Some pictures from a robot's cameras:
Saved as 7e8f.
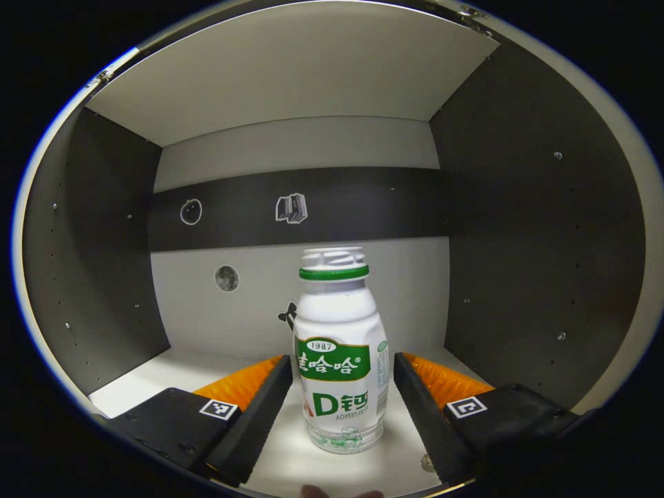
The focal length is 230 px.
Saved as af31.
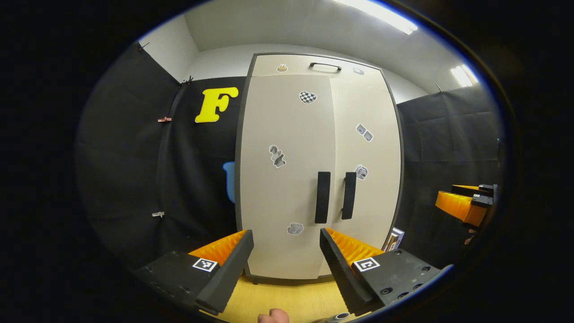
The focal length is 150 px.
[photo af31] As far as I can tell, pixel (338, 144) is 35.4 cm from the camera.
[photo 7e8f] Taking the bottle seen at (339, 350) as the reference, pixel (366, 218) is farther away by 19.9 cm.
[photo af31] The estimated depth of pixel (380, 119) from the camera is 36.4 cm.
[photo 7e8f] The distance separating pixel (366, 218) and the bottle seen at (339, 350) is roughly 23.0 cm.
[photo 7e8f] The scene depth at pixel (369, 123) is 30.6 cm.
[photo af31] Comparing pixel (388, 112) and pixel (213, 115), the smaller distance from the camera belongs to pixel (388, 112).
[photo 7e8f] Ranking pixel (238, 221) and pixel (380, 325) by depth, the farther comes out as pixel (238, 221).
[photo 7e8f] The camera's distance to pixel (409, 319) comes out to 29.8 cm.
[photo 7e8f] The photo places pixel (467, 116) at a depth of 19.1 cm.
